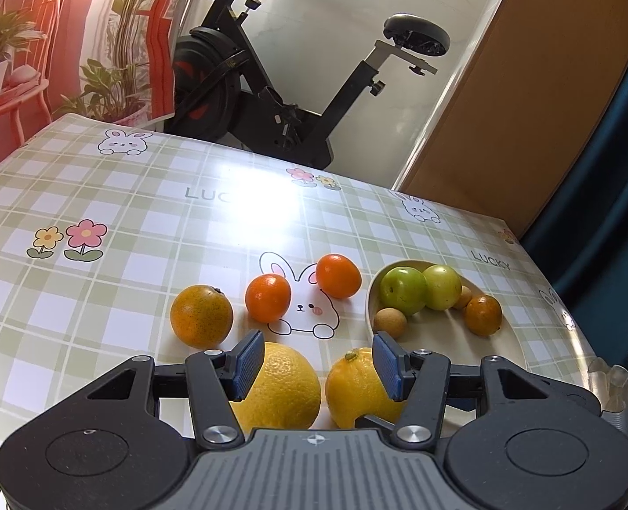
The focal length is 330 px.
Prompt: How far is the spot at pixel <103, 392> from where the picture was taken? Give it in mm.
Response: 72mm

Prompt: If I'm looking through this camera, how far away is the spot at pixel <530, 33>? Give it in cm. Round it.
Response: 43cm

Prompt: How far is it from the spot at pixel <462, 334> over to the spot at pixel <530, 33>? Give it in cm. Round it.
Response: 61cm

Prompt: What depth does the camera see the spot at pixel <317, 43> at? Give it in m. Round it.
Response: 1.12m

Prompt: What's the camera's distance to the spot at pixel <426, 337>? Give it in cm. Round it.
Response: 30cm

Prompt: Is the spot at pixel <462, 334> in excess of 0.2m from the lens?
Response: yes

